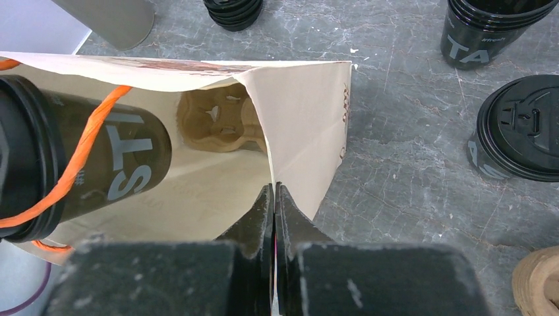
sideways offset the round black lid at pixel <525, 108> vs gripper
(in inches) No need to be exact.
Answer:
8 in right.
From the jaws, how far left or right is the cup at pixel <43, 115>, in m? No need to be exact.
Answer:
0.11 m left.
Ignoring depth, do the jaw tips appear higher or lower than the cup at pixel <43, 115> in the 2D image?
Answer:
Lower.
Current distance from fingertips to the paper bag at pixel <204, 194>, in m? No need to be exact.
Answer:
0.14 m.
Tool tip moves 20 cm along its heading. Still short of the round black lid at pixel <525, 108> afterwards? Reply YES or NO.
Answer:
NO.
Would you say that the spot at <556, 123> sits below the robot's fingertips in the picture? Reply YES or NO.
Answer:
NO.
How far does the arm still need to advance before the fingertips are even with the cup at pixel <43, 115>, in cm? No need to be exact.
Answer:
2 cm.
